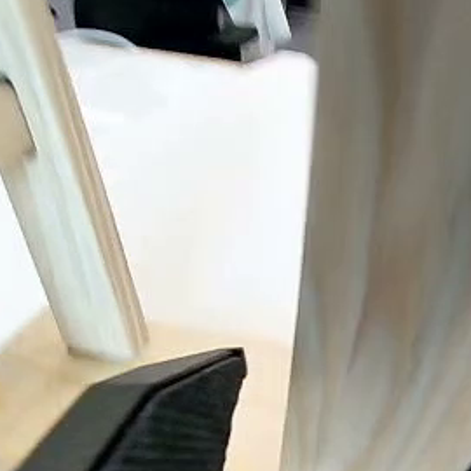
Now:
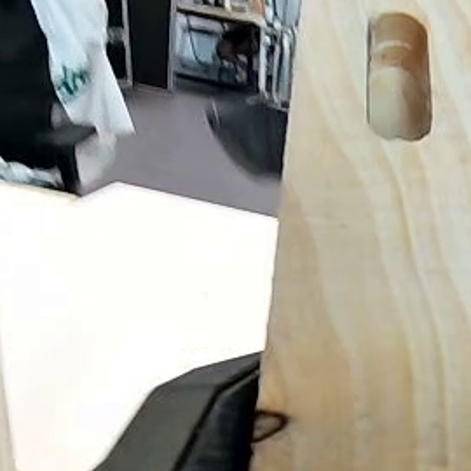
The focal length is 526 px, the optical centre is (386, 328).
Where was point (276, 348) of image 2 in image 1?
moved
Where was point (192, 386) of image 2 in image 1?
on the gripper
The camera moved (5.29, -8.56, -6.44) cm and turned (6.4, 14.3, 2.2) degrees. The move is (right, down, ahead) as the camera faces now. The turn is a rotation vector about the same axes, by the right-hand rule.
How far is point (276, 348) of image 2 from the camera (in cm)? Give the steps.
Match in image 1: it moved, so can't triangulate
Depth by eye ≈ 7.8 cm
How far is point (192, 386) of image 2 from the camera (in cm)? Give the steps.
Match in image 1: it moves with the camera, so can't triangulate
Depth by eye ≈ 7.5 cm
